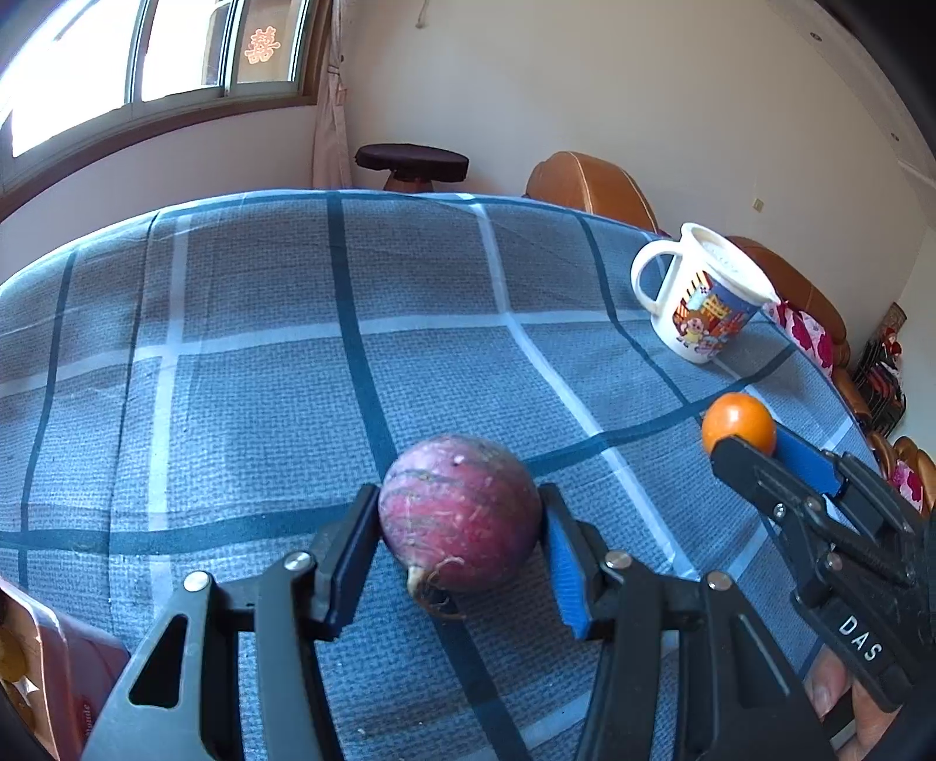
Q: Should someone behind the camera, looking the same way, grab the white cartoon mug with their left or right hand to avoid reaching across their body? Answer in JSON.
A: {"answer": "right"}
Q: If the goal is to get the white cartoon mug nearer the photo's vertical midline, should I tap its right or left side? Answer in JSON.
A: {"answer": "right"}
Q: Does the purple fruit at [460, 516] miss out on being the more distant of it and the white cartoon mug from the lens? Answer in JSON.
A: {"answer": "yes"}
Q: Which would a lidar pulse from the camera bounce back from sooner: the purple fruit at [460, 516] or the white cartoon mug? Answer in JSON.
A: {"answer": "the purple fruit"}
